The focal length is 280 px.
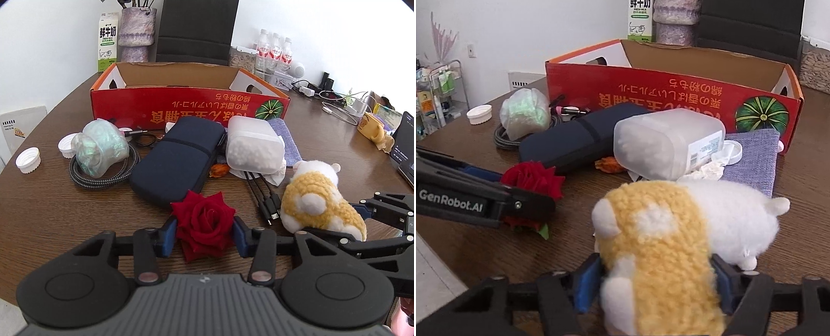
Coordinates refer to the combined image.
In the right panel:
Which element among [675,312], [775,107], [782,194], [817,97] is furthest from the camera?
[817,97]

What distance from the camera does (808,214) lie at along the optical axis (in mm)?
212

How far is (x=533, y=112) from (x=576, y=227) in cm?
16.1

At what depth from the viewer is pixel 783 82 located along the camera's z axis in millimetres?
390

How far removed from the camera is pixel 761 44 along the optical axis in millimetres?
585

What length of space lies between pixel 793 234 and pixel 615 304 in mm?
166

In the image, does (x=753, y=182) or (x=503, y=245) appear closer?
(x=503, y=245)

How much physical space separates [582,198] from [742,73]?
0.396 meters

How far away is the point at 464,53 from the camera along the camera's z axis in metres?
1.492

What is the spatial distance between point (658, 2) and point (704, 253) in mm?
743

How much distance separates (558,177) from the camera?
0.226 metres

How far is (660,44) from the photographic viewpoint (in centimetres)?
51.6

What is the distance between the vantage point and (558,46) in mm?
1088

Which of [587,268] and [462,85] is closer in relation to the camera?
[587,268]

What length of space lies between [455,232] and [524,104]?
16.2cm

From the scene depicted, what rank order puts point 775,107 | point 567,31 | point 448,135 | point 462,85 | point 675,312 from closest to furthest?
point 675,312
point 775,107
point 448,135
point 567,31
point 462,85

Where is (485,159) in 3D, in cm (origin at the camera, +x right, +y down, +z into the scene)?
(-16.4, -1.3, 31.0)

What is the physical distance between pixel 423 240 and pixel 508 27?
1.296 m

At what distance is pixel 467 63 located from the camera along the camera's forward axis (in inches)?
59.94

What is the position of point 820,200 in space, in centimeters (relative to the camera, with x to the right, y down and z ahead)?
(19.1, 2.8, 22.6)

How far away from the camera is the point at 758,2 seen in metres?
0.541

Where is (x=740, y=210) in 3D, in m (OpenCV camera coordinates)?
(0.062, 0.022, 0.141)

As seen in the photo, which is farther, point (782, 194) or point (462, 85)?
point (462, 85)
